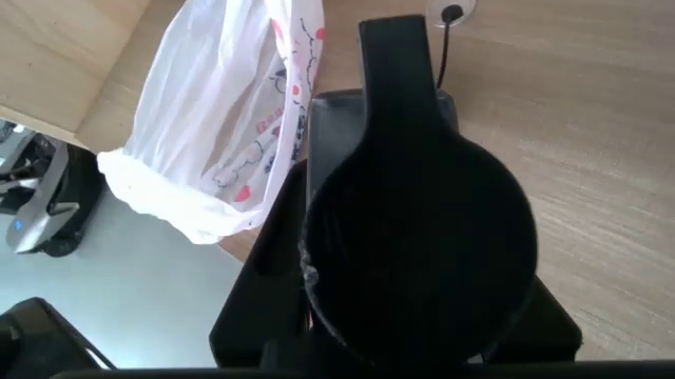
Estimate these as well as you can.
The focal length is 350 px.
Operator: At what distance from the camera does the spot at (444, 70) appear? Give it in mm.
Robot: Approx. 344mm.
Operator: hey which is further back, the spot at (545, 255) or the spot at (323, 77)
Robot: The spot at (323, 77).
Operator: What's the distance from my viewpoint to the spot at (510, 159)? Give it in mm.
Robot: Approx. 294mm.
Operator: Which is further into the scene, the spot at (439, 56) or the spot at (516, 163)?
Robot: The spot at (439, 56).
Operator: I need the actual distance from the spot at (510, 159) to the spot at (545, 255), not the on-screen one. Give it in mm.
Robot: Approx. 83mm.
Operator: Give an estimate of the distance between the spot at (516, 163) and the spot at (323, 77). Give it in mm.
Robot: Approx. 229mm.
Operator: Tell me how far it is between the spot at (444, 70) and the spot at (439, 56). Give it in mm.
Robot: Approx. 20mm.
